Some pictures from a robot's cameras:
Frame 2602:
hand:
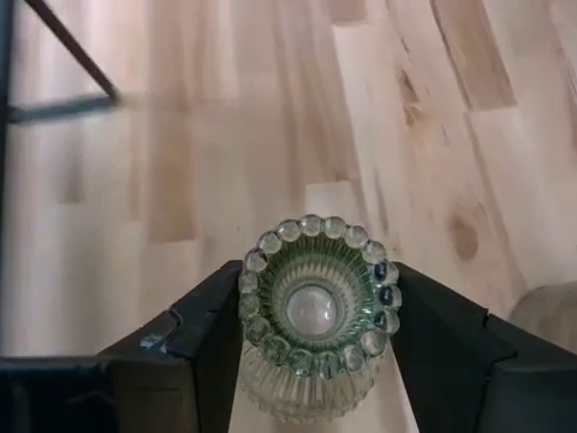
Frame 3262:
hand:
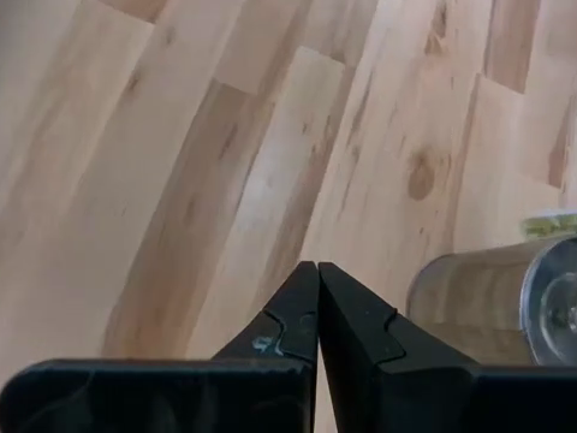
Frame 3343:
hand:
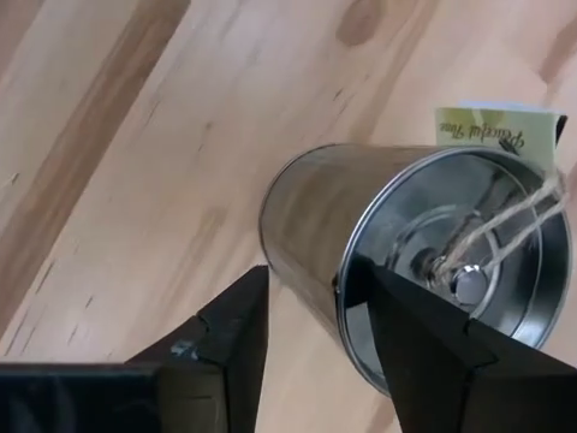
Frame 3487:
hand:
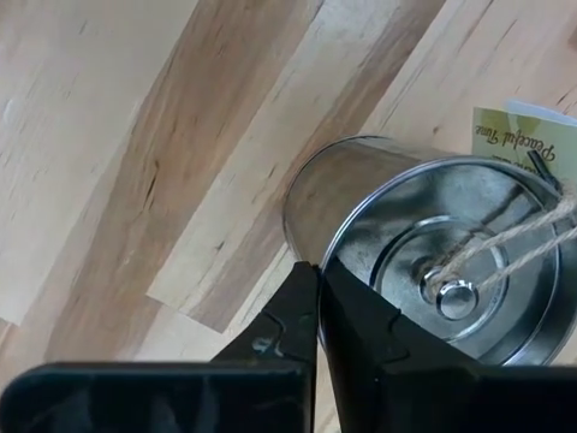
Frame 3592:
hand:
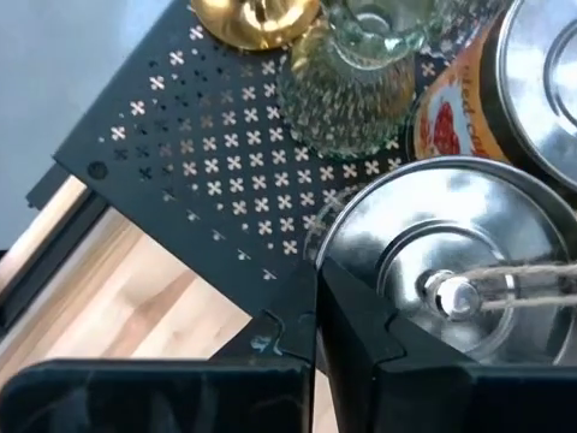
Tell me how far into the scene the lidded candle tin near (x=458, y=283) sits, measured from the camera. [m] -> 0.109 metres
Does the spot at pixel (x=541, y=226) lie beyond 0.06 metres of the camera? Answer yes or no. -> Yes
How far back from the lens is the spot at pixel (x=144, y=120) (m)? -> 0.193 metres
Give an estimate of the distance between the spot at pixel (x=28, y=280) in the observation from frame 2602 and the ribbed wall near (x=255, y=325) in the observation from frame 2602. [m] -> 0.285 metres
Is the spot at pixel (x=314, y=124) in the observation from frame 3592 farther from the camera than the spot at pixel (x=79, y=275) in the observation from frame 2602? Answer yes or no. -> No
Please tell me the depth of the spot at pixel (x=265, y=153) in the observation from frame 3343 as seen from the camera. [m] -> 0.180 metres
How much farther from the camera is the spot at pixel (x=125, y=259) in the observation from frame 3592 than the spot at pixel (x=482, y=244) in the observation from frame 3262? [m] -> 0.056 metres
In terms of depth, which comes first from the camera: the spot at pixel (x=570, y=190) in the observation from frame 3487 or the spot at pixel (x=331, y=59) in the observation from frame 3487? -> The spot at pixel (x=570, y=190) in the observation from frame 3487
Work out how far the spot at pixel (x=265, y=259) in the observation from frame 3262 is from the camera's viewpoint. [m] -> 0.232 metres
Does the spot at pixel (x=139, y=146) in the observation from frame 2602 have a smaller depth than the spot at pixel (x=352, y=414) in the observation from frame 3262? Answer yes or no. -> No
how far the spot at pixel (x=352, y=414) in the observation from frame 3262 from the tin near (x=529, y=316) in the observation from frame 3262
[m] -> 0.134 metres
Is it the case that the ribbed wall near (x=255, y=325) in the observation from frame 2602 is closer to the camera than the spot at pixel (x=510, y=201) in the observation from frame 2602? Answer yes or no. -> Yes
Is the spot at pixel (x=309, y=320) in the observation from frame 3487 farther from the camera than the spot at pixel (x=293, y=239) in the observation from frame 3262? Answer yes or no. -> No
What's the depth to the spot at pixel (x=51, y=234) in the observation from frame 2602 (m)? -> 0.305 metres
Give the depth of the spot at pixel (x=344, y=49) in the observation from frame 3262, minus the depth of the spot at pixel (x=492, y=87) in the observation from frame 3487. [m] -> 0.114 metres
